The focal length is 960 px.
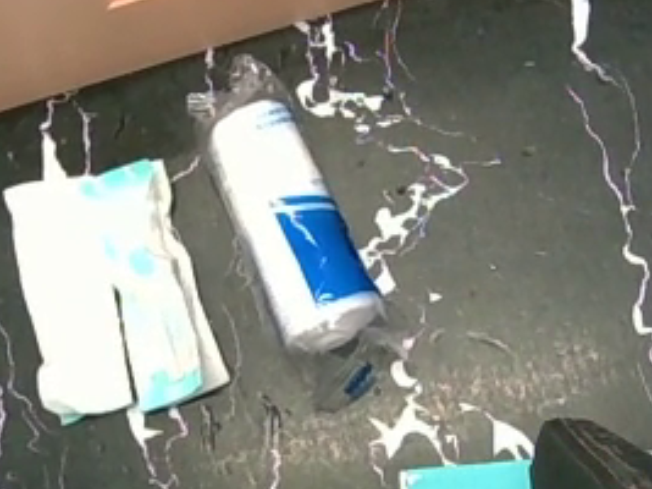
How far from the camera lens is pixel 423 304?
1.068 feet

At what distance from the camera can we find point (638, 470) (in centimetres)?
11.7

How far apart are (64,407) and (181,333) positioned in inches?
1.87

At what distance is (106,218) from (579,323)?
167 millimetres

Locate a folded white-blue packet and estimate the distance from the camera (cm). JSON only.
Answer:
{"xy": [106, 287], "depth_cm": 33.4}

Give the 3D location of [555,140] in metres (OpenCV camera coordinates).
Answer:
(0.079, -0.035, 0.338)

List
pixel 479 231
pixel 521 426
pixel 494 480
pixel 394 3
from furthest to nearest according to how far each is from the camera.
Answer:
pixel 394 3, pixel 479 231, pixel 521 426, pixel 494 480

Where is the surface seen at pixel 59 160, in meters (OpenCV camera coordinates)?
(-0.099, -0.031, 0.358)

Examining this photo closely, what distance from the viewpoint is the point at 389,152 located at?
344mm

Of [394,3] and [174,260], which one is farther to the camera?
[394,3]

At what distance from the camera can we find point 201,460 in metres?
0.317

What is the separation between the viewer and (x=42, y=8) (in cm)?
31.7

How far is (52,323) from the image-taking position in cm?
32.9

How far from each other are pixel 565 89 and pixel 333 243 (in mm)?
104

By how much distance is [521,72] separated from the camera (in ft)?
1.139

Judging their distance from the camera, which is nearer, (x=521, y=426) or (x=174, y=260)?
(x=521, y=426)

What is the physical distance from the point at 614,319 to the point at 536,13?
0.115 meters

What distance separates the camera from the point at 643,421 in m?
0.305

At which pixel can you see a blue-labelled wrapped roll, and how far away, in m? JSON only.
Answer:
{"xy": [294, 218], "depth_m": 0.308}
